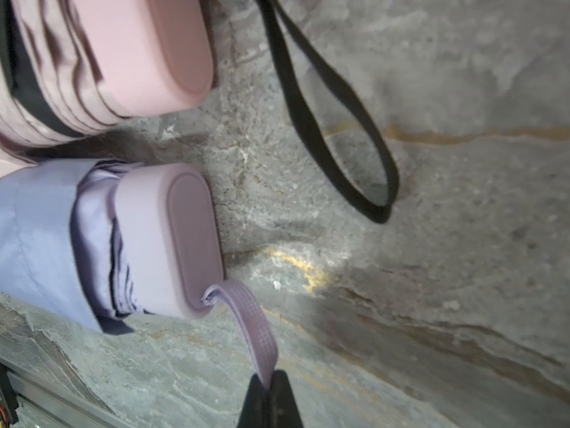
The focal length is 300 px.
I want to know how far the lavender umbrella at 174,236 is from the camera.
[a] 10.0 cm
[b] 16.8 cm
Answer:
[a]
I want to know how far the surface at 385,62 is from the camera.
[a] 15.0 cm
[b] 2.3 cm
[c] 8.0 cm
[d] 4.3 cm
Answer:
[c]
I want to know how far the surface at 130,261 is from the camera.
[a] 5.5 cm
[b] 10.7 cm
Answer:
[b]
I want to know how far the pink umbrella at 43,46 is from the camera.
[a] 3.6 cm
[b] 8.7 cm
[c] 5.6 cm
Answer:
[b]
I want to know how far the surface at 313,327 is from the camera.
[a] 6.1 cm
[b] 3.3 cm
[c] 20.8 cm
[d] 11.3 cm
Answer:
[d]
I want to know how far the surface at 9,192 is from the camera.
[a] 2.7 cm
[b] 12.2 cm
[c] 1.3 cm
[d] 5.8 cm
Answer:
[b]
